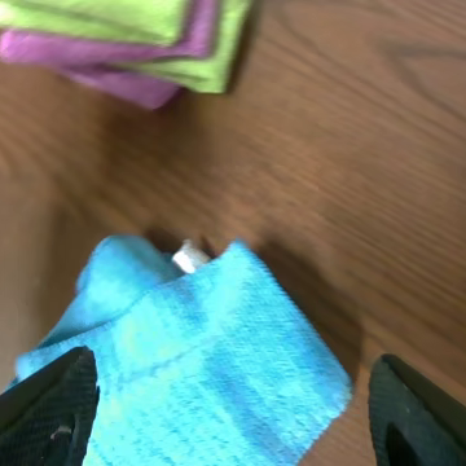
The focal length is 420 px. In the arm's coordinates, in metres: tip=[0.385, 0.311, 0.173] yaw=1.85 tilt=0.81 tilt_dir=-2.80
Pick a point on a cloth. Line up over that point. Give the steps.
Cloth: at (225, 383)
Where the gripper would land: (250, 392)
Gap right in the picture ≈ -0.011 m
Gap up in the picture ≈ 0.004 m
Picture right, in the arm's axes = (cos(yaw), sin(yaw)) = (cos(1.85), sin(1.85)) = (-0.276, 0.961)
Picture up, in the arm's axes = (-sin(yaw), cos(yaw)) = (-0.961, -0.276)
Move = gap right * picture right + gap up * picture up = -0.011 * (-0.276, 0.961) + 0.004 * (-0.961, -0.276) = (-0.001, -0.012) m
New position = tip + move = (0.385, 0.311) + (-0.001, -0.012) = (0.384, 0.299) m
Distance to move = sqrt((-0.001)^2 + (-0.012)^2) = 0.012 m
Lined up before moving (within 0.02 m)? 0.012 < 0.02, so yes
